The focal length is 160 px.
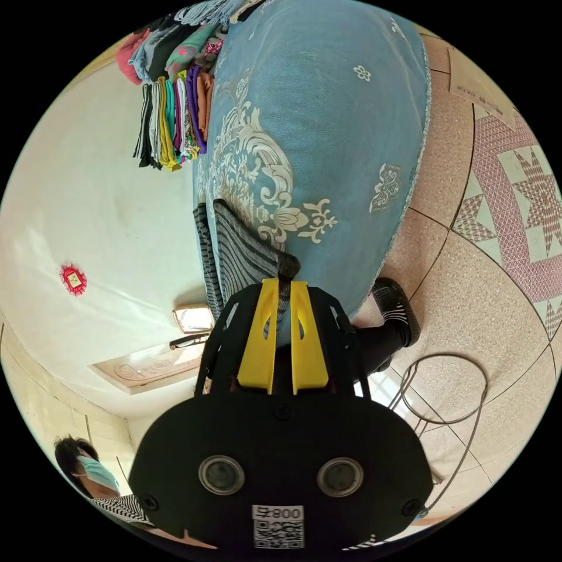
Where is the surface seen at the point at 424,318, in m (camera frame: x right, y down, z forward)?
(0.591, 0.140, 0.520)

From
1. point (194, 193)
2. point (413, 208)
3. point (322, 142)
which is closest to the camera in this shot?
point (322, 142)

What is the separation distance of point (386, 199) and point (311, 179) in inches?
7.24

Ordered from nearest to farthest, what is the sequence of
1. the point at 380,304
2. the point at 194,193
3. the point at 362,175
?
the point at 362,175, the point at 380,304, the point at 194,193

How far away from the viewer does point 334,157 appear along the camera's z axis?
15.2 centimetres

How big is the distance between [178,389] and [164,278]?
8.005 feet

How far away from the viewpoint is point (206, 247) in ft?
2.40

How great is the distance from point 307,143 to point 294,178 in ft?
0.14

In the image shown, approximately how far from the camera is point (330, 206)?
19.3 centimetres

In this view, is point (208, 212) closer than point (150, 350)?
Yes

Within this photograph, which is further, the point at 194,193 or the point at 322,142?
the point at 194,193

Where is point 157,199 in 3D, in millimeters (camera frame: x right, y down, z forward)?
(-828, -567, 806)

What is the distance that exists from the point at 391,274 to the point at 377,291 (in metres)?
0.10

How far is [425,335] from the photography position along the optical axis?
1.724ft

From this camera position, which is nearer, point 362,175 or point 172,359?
point 362,175

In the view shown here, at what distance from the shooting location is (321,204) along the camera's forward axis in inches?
7.42

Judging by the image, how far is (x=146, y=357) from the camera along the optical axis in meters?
1.60

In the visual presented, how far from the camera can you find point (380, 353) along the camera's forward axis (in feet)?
1.35

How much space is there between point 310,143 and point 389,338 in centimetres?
57.9

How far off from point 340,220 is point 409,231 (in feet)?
1.66

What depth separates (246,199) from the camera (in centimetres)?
23.0

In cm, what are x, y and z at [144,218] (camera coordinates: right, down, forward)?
(-94.1, -45.5, 81.8)

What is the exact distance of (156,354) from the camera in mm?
1670
